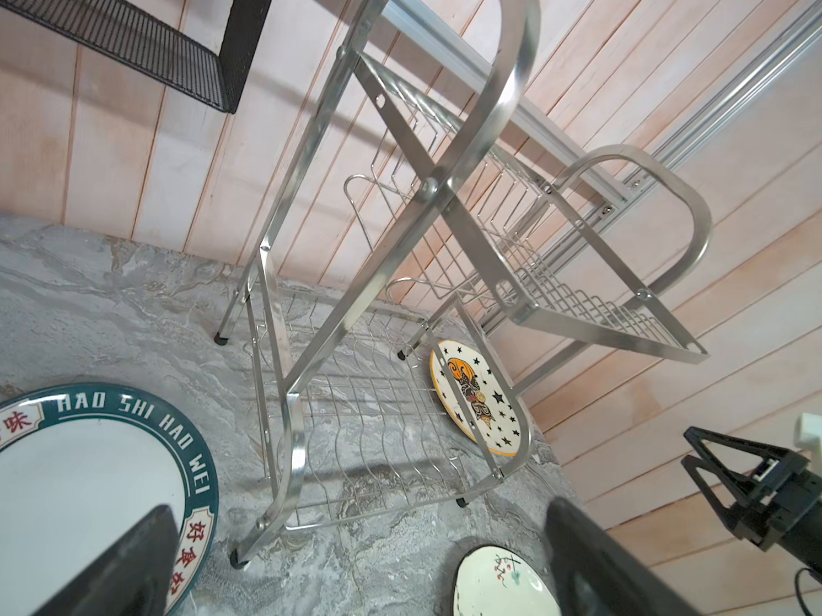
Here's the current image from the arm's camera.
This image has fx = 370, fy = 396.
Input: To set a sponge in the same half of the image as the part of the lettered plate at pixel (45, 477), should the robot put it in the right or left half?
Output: Left.
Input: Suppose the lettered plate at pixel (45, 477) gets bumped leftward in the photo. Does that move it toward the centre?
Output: No.
